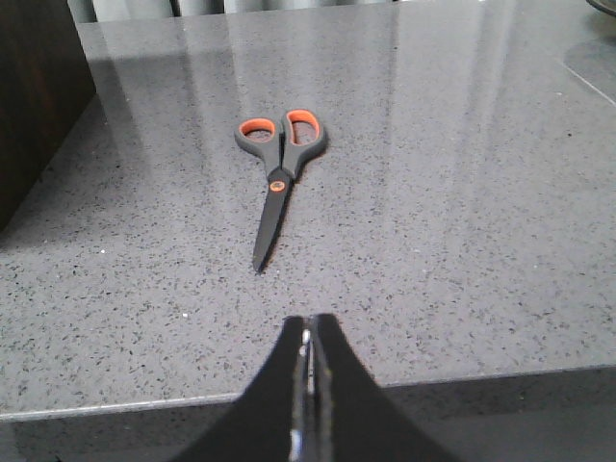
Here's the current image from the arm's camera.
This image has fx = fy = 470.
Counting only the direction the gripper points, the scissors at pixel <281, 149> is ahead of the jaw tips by 28 cm.
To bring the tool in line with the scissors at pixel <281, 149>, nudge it left.
